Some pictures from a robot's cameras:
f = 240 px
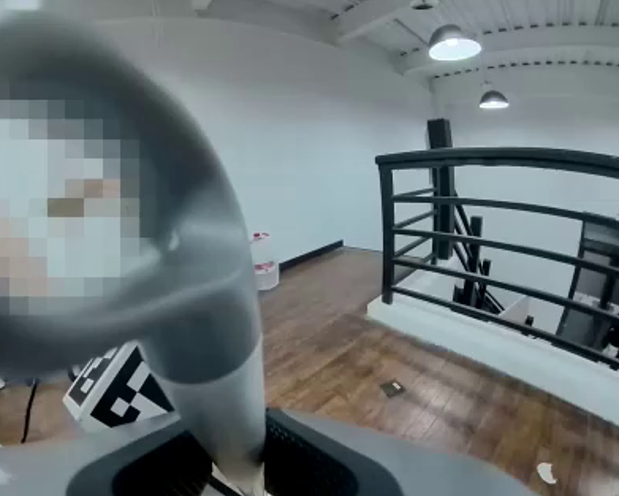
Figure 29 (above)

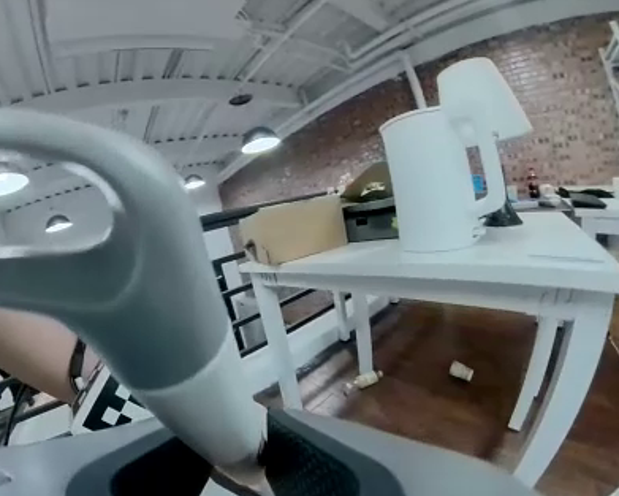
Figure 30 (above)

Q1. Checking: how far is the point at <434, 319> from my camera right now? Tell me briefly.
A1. 171 cm from the camera.

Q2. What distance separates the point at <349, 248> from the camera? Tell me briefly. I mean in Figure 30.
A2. Roughly 63 cm from the viewpoint.

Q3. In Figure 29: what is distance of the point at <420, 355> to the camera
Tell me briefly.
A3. Looks like 124 cm.

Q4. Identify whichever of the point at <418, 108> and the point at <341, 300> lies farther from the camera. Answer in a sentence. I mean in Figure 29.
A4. It's the point at <418, 108>.

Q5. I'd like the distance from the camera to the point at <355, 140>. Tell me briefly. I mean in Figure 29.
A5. Roughly 334 cm.

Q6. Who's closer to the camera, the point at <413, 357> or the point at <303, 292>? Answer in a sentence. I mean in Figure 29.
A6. The point at <413, 357> is nearer the lens.

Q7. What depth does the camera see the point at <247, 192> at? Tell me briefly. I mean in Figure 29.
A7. Roughly 236 cm.

